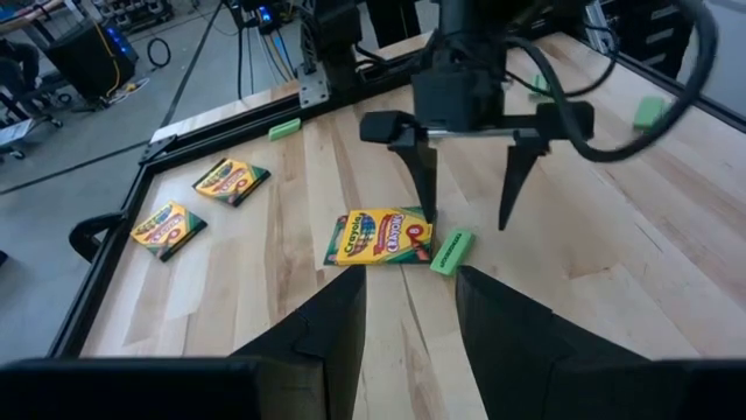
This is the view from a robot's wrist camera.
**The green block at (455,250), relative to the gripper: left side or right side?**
Right

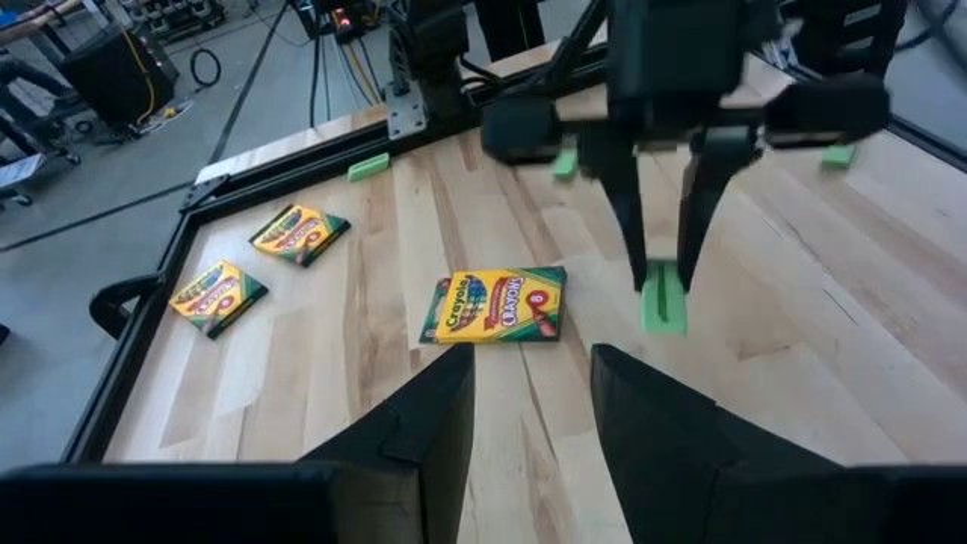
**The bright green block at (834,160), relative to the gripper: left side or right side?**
Right

